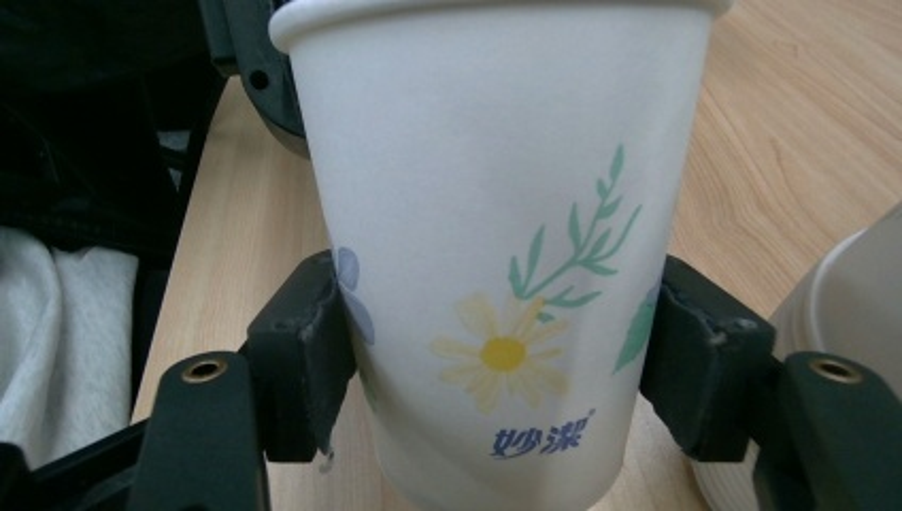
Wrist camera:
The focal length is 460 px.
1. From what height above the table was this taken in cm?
19.2 centimeters
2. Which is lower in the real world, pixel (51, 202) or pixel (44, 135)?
pixel (51, 202)
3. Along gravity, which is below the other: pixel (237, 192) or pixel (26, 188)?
pixel (237, 192)
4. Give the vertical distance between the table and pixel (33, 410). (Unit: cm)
1.7 centimeters
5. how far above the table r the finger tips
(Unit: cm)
9.8 centimeters
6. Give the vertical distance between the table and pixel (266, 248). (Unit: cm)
0.0 centimeters
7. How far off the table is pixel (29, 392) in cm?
2.0 centimeters
